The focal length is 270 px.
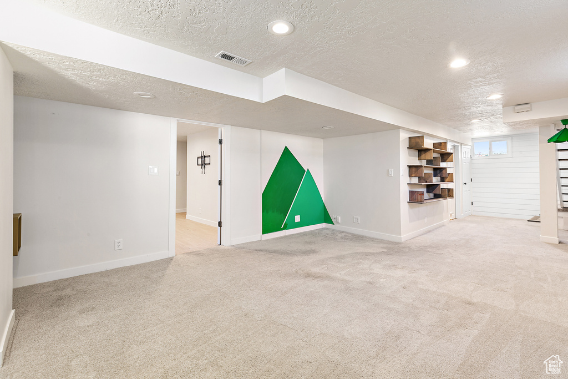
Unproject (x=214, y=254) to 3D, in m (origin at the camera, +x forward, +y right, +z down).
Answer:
(4.08, -1.05, 0.99)

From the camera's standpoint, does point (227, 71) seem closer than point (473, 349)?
No

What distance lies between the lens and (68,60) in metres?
2.12

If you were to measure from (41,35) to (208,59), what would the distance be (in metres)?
1.28

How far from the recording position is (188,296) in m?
2.67

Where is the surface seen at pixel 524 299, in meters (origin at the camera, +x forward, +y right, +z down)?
(2.58, 2.29, 1.05)

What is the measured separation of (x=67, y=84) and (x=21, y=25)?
0.78 meters

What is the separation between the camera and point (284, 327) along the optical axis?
2.11 metres

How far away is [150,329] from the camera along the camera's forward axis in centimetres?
209

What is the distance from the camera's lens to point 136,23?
2.09 meters

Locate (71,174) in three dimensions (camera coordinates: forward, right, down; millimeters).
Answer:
(3205, -2514, -177)

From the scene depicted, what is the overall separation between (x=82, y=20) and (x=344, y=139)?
4699mm

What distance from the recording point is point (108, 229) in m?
3.46

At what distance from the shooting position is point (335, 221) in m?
6.06

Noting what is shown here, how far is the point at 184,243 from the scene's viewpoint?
479 cm

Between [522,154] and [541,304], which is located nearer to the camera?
[541,304]

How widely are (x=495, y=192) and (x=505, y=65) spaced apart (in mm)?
6211

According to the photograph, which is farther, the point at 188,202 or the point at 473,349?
the point at 188,202

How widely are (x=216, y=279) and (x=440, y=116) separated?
4.94m

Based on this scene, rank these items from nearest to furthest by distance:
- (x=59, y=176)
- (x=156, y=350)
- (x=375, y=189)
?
(x=156, y=350), (x=59, y=176), (x=375, y=189)

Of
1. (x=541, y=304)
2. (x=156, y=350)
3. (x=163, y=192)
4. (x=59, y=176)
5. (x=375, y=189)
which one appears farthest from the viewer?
(x=375, y=189)

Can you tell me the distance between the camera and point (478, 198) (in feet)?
26.3

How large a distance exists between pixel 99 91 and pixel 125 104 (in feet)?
1.49
